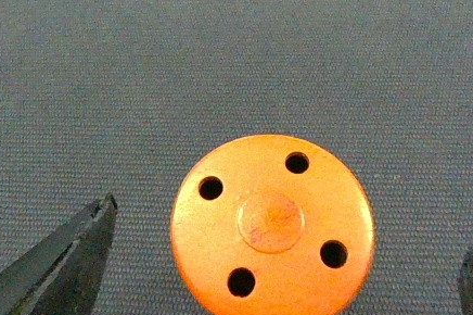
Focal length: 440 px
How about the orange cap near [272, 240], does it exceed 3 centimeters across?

Yes

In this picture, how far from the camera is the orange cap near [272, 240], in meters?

0.092

